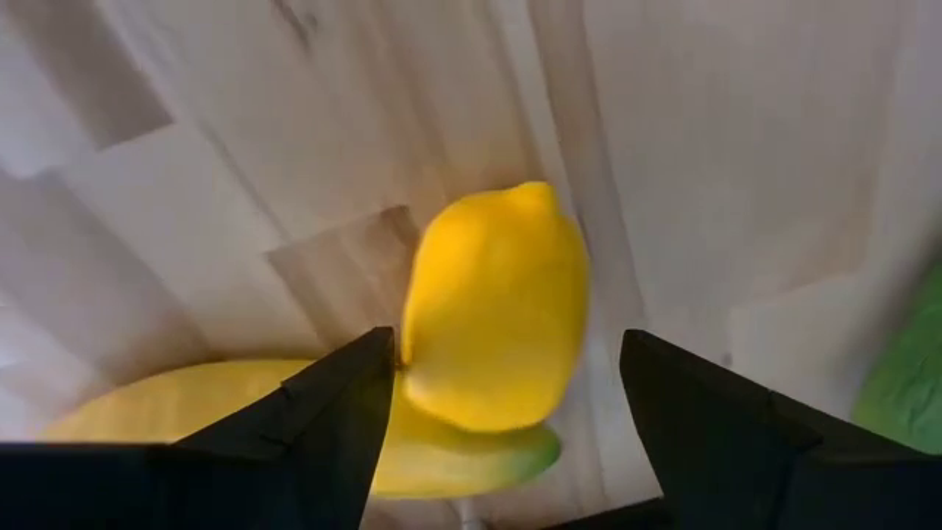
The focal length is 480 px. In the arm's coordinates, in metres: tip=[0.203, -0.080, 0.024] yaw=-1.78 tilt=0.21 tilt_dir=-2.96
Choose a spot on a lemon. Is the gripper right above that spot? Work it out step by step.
Lemon: at (493, 324)
Where the gripper would land: (516, 342)
Error right in the picture ≈ -0.005 m
Error up in the picture ≈ 0.004 m
Picture right, in the arm's axes = (cos(yaw), sin(yaw)) = (cos(-1.78), sin(-1.78)) = (-0.208, -0.978)
Picture up, in the arm's axes = (-sin(yaw), cos(yaw)) = (0.978, -0.208)
Move = error right × picture right + error up × picture up = -0.005 × (-0.208, -0.978) + 0.004 × (0.978, -0.208) = (0.005, 0.004) m
Goal = tip + move = (0.203, -0.080) + (0.005, 0.004) = (0.208, -0.076) m
Length of the move = √(0.005² + 0.004²) = 0.006 m
Lined up (within 0.02 m)? 0.006 < 0.02, so yes
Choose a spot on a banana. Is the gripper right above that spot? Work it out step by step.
Banana: at (206, 405)
Where the gripper would land: (516, 342)
Error right in the picture ≈ -0.086 m
Error up in the picture ≈ -0.030 m
Picture right, in the arm's axes = (cos(yaw), sin(yaw)) = (cos(-1.78), sin(-1.78)) = (-0.208, -0.978)
Picture up, in the arm's axes = (-sin(yaw), cos(yaw)) = (0.978, -0.208)
Move = error right × picture right + error up × picture up = -0.086 × (-0.208, -0.978) + (-0.030) × (0.978, -0.208) = (-0.011, 0.090) m
Goal = tip + move = (0.203, -0.080) + (-0.011, 0.090) = (0.192, 0.010) m
Length of the move = √((-0.011)² + 0.090²) = 0.091 m
Lined up (within 0.02 m)? 0.091 ≥ 0.02, so no
